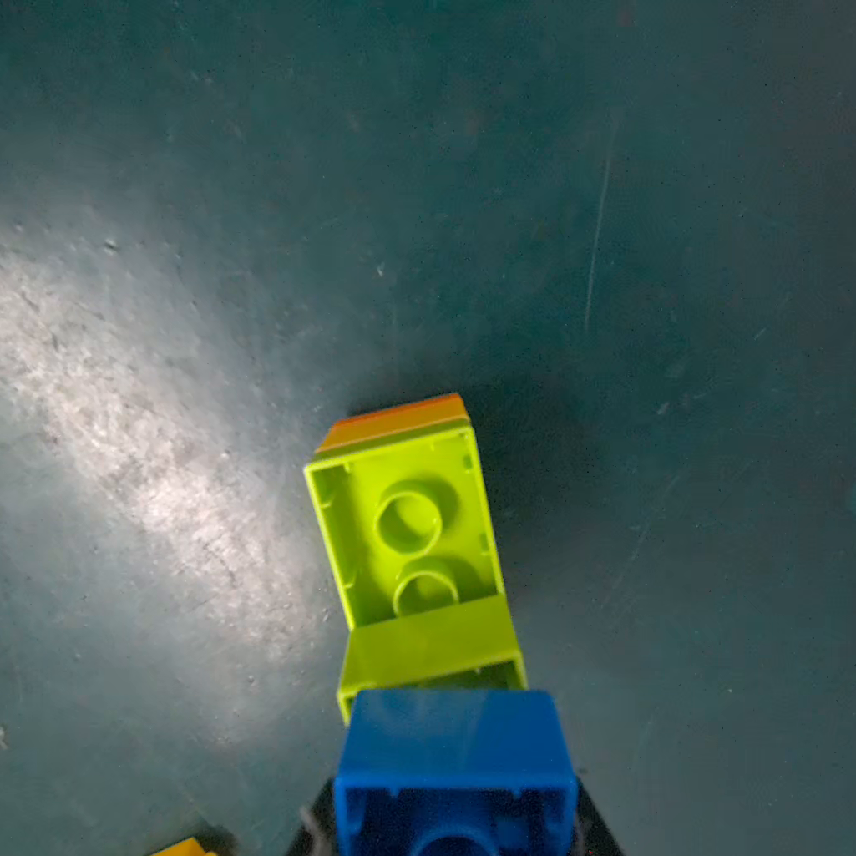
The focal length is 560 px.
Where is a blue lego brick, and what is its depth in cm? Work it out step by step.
Position in the image: (454, 777)
Edge pixels: (336, 831), (572, 831)
Size in pixels = 572 - 336 = 236 px
Actual size ≈ 3.2 cm
Distance from the camera = focal length * actual size / size in pixels = 560 * 3.2 / 236 = 7.6 cm
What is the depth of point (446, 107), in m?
0.128
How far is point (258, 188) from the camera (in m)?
0.131
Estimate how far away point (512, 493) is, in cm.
15.4
